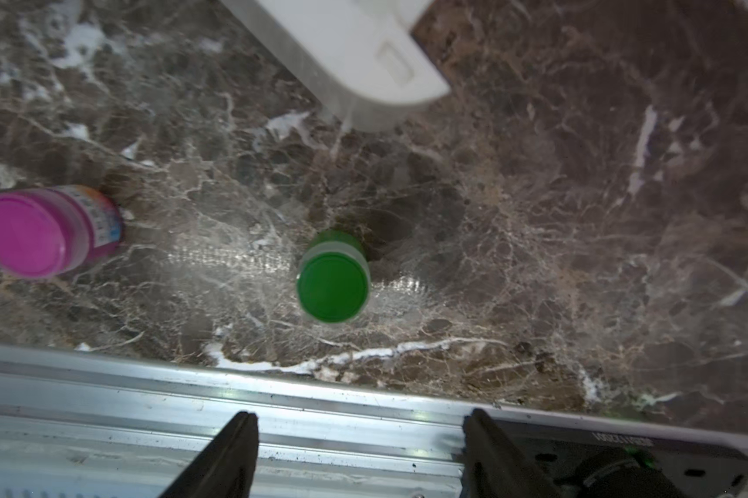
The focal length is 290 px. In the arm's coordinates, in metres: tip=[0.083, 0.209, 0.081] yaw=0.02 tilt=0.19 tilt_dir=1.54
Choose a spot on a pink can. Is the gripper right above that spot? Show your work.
Pink can: at (41, 229)
Going straight down, the gripper lands at: (356, 318)
Gap right in the image ≈ -0.123 m
Gap up in the image ≈ 0.054 m
Image right, in the arm's axes = (cos(yaw), sin(yaw)) = (cos(0.02), sin(0.02)) = (1.000, 0.020)
Image up, in the arm's axes = (-sin(yaw), cos(yaw)) = (-0.020, 1.000)
Move = gap right × image right + gap up × image up = -0.123 × (1.000, 0.020) + 0.054 × (-0.020, 1.000) = (-0.124, 0.052) m
New position = tip + move = (0.083, 0.209) + (-0.124, 0.052) = (-0.041, 0.261) m
Length of the move = √((-0.124)² + 0.052²) = 0.134 m
Lined up (within 0.02 m)? 0.134 ≥ 0.02, so no
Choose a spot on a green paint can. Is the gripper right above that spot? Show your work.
Green paint can: at (334, 272)
Going straight down, the gripper lands at: (356, 318)
Gap right in the image ≈ -0.009 m
Gap up in the image ≈ 0.037 m
Image right, in the arm's axes = (cos(yaw), sin(yaw)) = (cos(0.02), sin(0.02)) = (1.000, 0.020)
Image up, in the arm's axes = (-sin(yaw), cos(yaw)) = (-0.020, 1.000)
Move = gap right × image right + gap up × image up = -0.009 × (1.000, 0.020) + 0.037 × (-0.020, 1.000) = (-0.010, 0.037) m
New position = tip + move = (0.083, 0.209) + (-0.010, 0.037) = (0.073, 0.246) m
Length of the move = √((-0.010)² + 0.037²) = 0.038 m
Lined up (within 0.02 m)? 0.038 ≥ 0.02, so no
